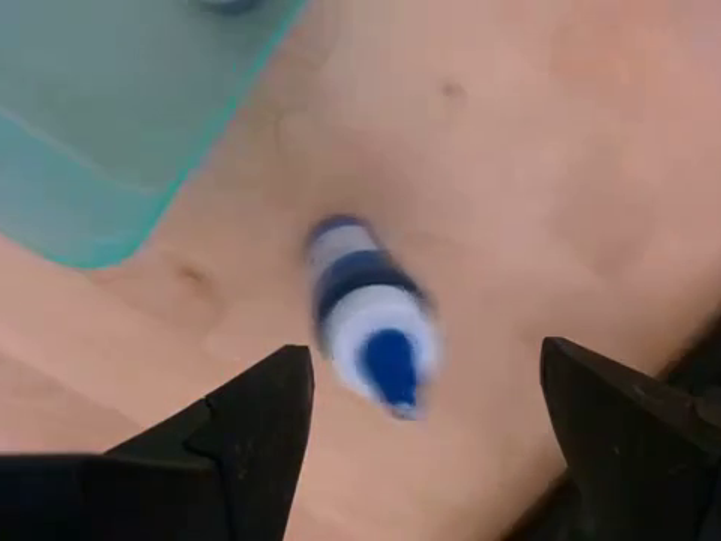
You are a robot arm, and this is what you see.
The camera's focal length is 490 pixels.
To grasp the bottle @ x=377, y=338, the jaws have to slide left.
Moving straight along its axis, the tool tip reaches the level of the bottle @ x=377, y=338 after 1.4 cm.
